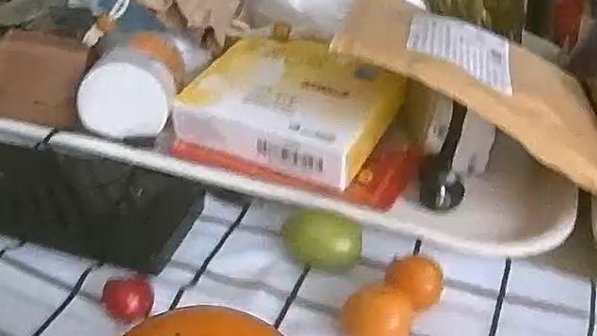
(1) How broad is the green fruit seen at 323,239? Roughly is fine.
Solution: About 3 centimetres across.
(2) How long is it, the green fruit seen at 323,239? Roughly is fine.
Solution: About 4 centimetres.
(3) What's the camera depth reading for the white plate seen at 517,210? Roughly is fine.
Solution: 36 centimetres from the camera.
